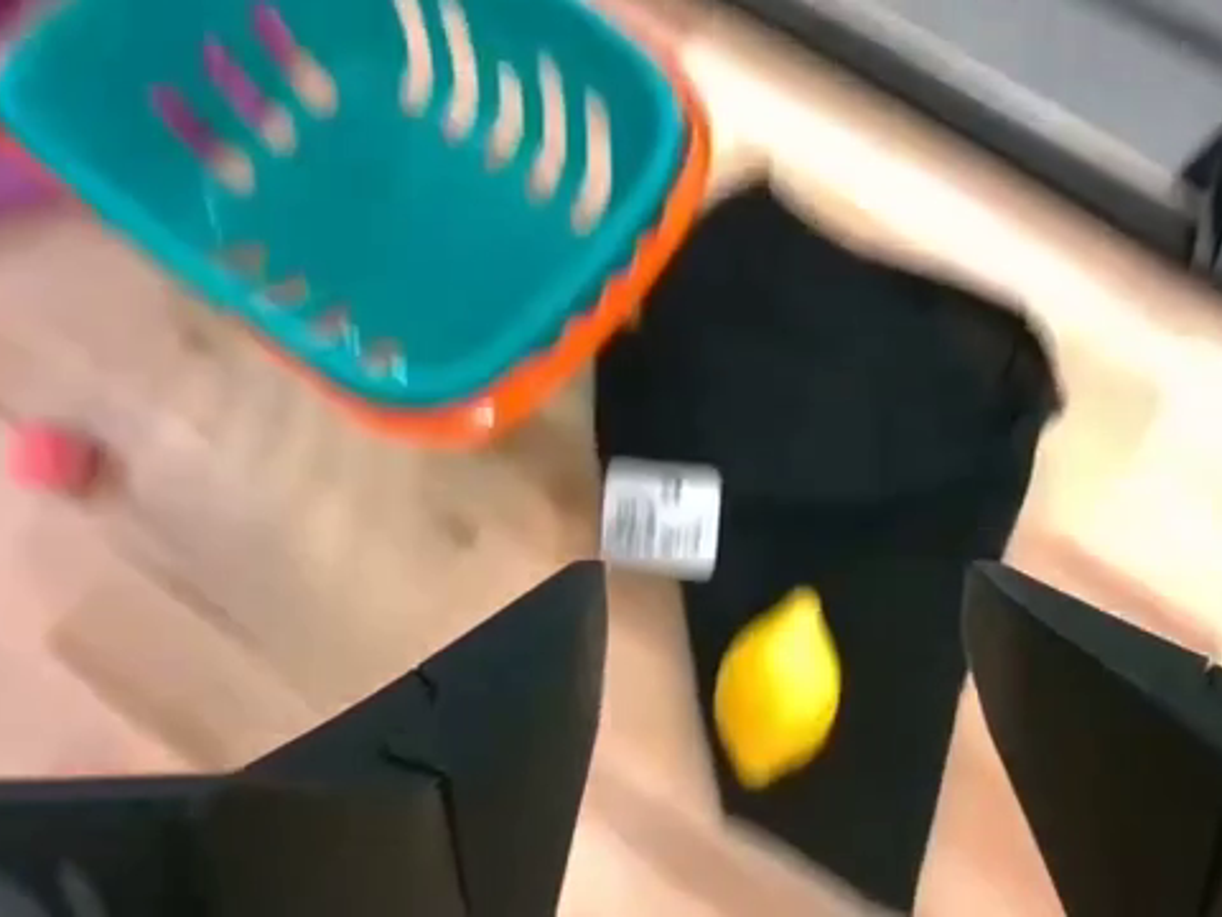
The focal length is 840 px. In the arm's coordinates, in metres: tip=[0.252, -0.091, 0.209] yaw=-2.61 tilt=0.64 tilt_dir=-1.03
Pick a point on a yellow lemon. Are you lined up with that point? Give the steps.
Yellow lemon: at (775, 686)
Where the gripper would land if lowered vertically: (757, 659)
Error right in the image ≈ 0.007 m
Error up in the image ≈ -0.010 m
Image right, in the arm's axes = (cos(yaw), sin(yaw)) = (cos(-2.61), sin(-2.61)) = (-0.862, -0.507)
Image up, in the arm's axes = (-sin(yaw), cos(yaw)) = (0.507, -0.862)
Move = error right × image right + error up × image up = 0.007 × (-0.862, -0.507) + (-0.010) × (0.507, -0.862) = (-0.011, 0.005) m
Goal = tip + move = (0.252, -0.091) + (-0.011, 0.005) = (0.241, -0.086) m
Length of the move = √((-0.011)² + 0.005²) = 0.012 m
Lined up (within 0.02 m)? 0.012 < 0.02, so yes
